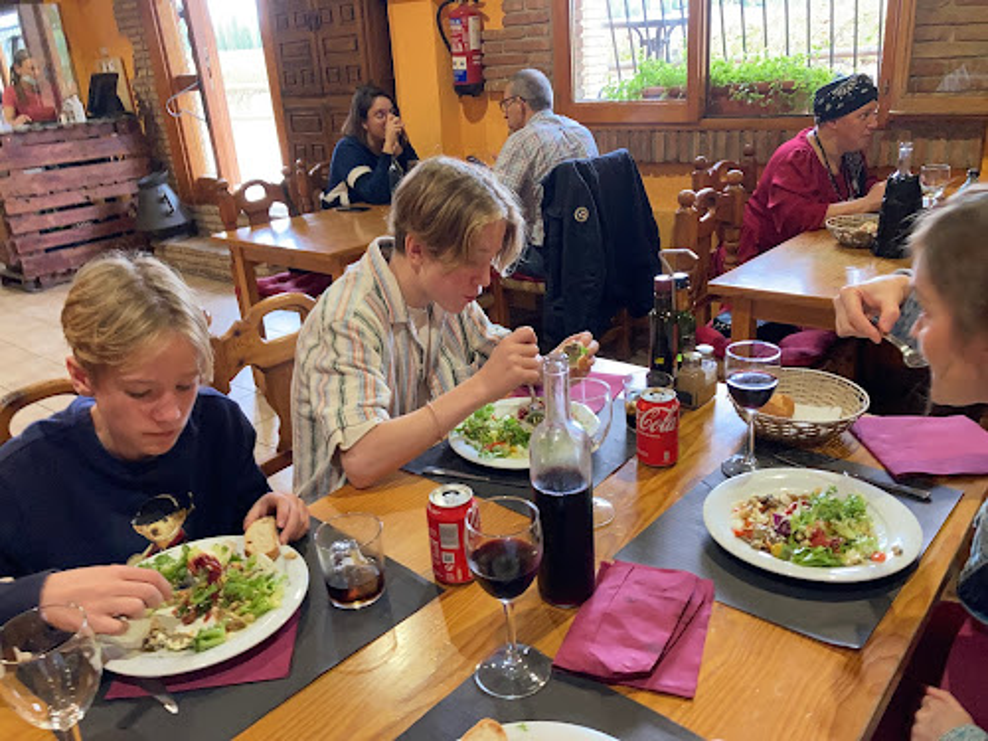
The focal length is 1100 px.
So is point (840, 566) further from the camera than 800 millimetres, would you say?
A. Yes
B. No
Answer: A
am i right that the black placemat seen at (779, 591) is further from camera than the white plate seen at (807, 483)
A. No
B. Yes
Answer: A
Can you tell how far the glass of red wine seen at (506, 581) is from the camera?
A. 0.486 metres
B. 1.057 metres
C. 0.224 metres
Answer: B
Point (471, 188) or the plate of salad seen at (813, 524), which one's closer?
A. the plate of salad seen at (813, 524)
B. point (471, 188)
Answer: A
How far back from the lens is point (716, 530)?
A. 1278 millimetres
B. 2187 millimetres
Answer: A
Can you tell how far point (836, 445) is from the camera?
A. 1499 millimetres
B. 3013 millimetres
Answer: A
